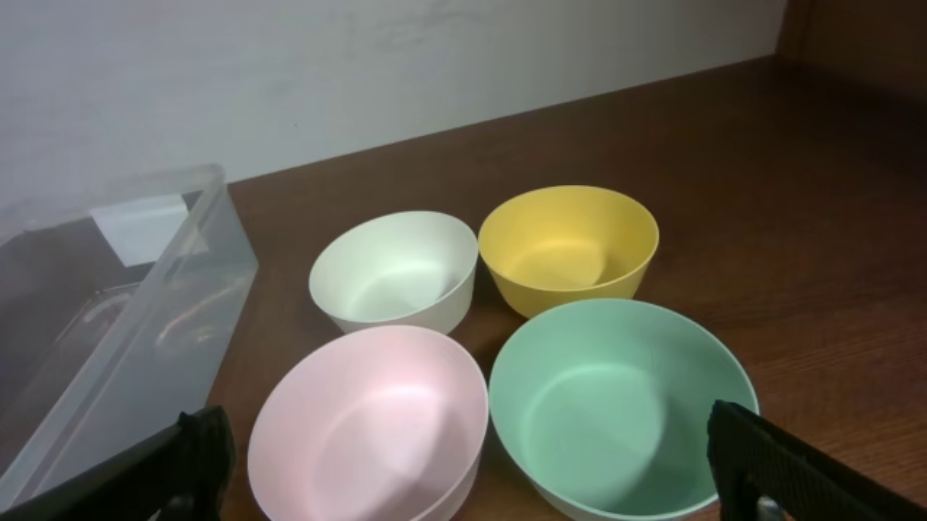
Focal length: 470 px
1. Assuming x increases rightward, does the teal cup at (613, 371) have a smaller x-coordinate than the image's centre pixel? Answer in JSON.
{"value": "no"}
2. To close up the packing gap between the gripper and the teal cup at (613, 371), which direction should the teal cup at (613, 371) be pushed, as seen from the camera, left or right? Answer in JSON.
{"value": "left"}
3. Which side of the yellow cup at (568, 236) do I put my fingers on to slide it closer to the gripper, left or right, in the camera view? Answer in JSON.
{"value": "right"}
